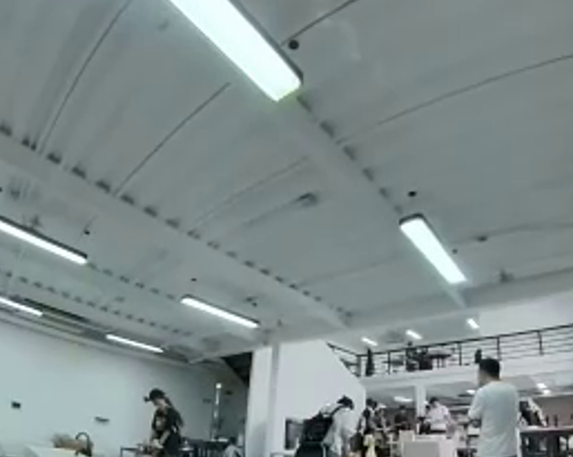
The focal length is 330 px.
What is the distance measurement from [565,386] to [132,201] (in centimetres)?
555.4

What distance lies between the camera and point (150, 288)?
5.011 metres

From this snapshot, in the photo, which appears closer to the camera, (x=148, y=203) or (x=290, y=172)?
(x=290, y=172)

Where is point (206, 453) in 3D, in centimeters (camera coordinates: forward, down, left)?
(459.4, 323.3, 145.7)

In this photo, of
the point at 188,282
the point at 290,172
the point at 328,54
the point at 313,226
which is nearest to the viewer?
the point at 328,54

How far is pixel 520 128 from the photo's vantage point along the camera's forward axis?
6.550 feet

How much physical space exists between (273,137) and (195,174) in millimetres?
820

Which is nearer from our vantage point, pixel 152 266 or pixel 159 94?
pixel 159 94

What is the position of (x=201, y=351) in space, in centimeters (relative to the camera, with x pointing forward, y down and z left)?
(541.4, 186.5, 143.3)

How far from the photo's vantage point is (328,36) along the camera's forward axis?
1.914 metres

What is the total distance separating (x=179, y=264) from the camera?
4.352 m

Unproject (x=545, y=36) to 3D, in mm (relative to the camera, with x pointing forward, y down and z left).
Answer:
(1495, -1188, -1266)

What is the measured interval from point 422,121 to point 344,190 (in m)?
0.798

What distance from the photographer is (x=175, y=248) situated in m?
3.972

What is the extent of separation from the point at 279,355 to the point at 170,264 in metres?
1.865

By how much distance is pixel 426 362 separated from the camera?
12.870 feet

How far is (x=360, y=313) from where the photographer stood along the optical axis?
185.33 inches

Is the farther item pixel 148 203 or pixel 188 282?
pixel 188 282

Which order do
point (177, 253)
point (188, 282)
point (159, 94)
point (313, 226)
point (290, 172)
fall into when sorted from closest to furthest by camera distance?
1. point (159, 94)
2. point (290, 172)
3. point (313, 226)
4. point (177, 253)
5. point (188, 282)

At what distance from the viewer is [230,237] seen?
3.776m

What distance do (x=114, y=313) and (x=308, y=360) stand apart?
3267 millimetres

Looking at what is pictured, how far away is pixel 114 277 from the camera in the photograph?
4.777 meters

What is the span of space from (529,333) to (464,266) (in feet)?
4.762
